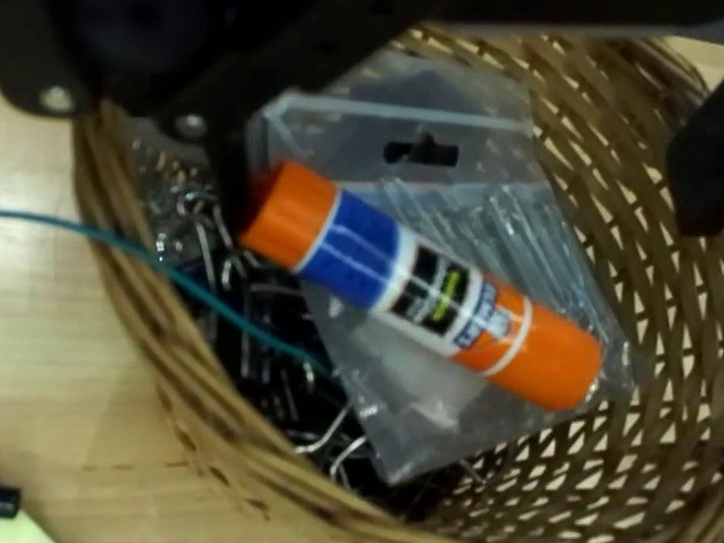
Operator: Could you check which is nearer to the camera, the spot at pixel (8, 489) or the spot at pixel (87, 274)?
Robot: The spot at pixel (8, 489).
Operator: How far from the camera would you say the spot at pixel (255, 536) is?
Robot: 281 millimeters.
Operator: Check whether the distance from the camera to the spot at pixel (140, 380) is below 600 millimeters. True or false?
Robot: True.
Operator: How far are the spot at pixel (255, 536) and the spot at pixel (8, 489) from each other?
Robot: 92 millimeters.
Operator: How far is the spot at pixel (140, 380) away from the spot at pixel (87, 274)?
Robot: 49 millimeters.
